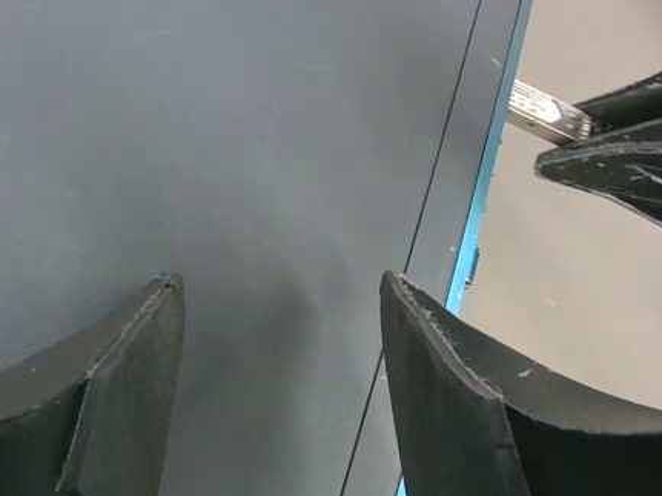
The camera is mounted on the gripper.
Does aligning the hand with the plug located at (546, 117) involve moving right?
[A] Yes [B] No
[A]
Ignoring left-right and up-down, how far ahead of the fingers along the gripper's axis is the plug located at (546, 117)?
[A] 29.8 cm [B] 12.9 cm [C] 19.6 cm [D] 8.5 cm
[D]
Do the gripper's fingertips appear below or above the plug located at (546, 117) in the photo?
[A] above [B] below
[B]
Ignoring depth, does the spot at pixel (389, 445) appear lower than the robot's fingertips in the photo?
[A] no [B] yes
[B]
